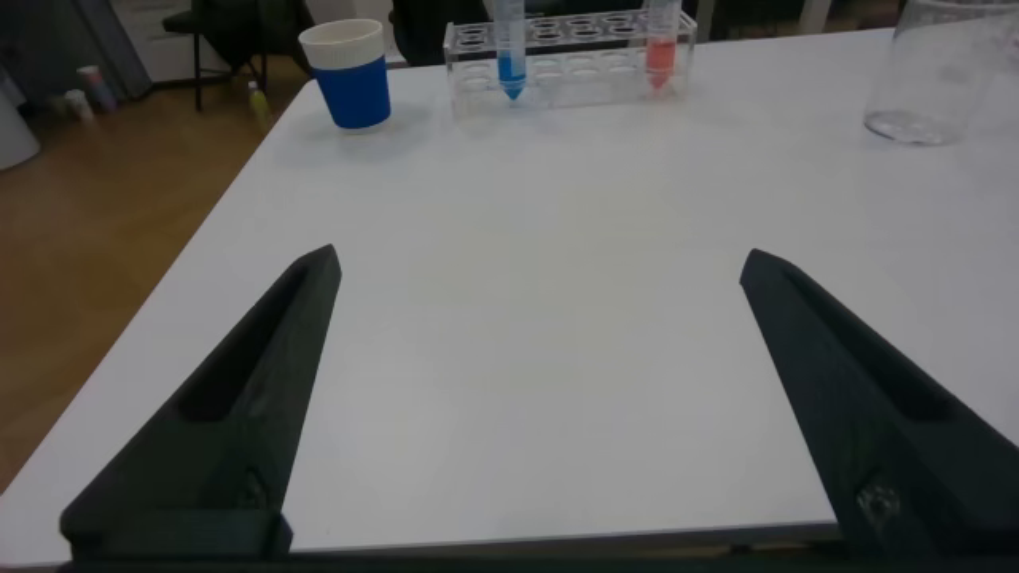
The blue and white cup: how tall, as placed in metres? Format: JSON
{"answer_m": 0.09}
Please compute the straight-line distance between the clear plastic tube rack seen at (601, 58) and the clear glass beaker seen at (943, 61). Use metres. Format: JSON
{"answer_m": 0.34}
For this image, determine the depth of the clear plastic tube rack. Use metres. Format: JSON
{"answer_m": 0.62}
